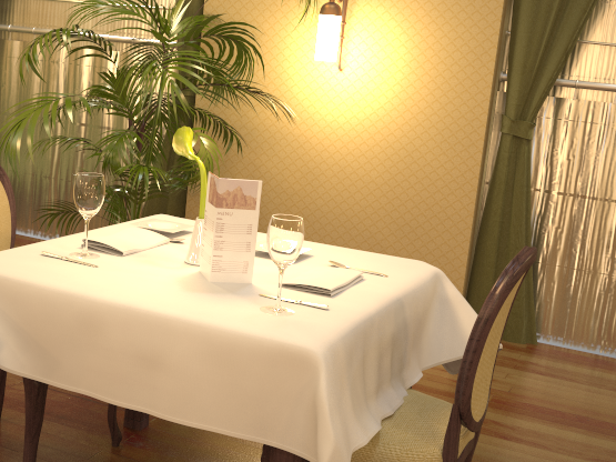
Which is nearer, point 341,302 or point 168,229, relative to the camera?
point 341,302

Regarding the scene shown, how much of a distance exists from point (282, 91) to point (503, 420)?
2.26 m

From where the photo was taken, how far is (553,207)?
204 inches

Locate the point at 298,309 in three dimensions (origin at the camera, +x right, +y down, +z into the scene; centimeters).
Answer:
(-3, 19, 239)

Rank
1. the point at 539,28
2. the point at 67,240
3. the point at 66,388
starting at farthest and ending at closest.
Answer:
the point at 539,28 > the point at 67,240 > the point at 66,388

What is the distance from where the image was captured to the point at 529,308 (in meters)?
5.17

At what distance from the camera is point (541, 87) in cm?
497

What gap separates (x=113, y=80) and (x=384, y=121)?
56.5 inches

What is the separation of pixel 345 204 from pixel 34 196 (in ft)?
7.22

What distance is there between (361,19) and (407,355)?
2865 millimetres

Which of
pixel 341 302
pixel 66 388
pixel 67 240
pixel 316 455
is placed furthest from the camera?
pixel 67 240

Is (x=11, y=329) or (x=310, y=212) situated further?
(x=310, y=212)

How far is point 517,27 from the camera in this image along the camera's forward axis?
16.3ft

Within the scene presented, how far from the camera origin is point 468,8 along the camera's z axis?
5.01 meters

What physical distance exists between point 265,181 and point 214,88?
660 millimetres

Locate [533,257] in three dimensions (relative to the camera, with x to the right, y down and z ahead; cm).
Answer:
(53, 6, 240)

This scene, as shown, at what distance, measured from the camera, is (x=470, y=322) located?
3011 mm

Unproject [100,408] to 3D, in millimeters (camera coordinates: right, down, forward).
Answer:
(-767, 656, 3599)

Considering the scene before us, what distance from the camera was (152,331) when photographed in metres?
2.23

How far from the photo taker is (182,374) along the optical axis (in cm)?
221

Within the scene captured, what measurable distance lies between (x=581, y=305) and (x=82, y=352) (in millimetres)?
3457

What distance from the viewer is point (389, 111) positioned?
5.22 meters
